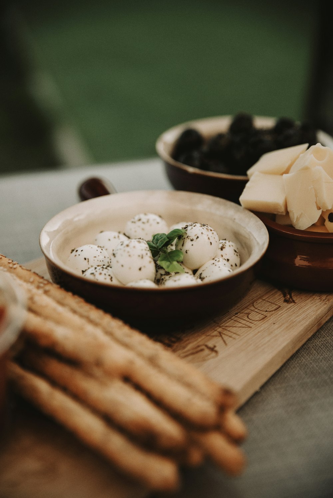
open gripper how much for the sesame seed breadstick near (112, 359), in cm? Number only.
1.4
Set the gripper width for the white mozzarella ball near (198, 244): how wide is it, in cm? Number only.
2.4
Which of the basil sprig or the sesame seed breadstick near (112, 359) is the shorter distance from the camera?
sesame seed breadstick
